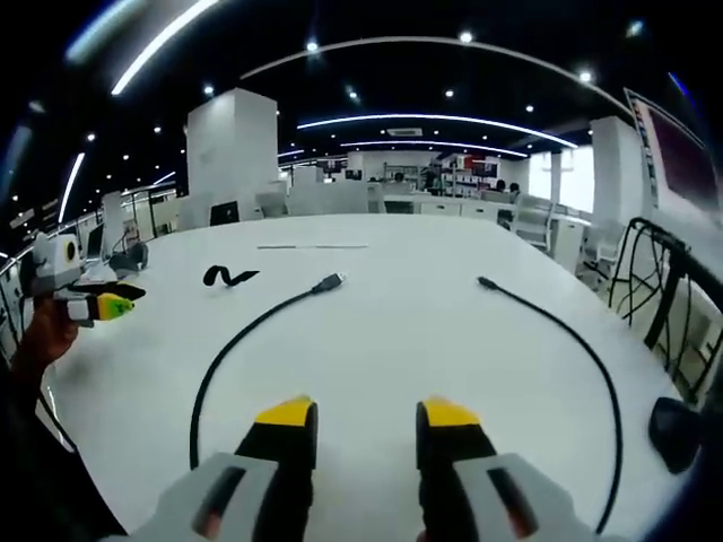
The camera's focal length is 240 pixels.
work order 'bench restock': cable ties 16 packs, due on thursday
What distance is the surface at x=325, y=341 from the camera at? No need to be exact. approx. 22 cm
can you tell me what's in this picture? it's a wide fisheye view of an office with a white table in front, black cables and a small black strap lying on it, and yellow-tipped gripper fingers at the bottom edge.
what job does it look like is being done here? handling cables on a table, it seems
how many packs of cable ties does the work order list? 16 packs
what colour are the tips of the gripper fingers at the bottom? they're yellow.
